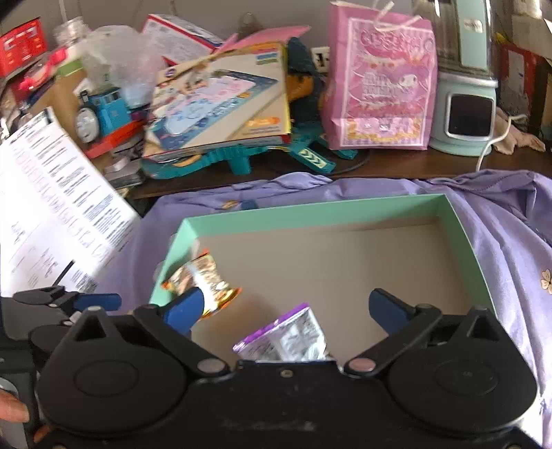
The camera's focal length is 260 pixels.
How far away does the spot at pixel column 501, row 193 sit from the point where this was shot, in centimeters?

about 33.2cm

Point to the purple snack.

column 286, row 337

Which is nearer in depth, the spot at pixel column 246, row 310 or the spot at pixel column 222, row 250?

the spot at pixel column 246, row 310

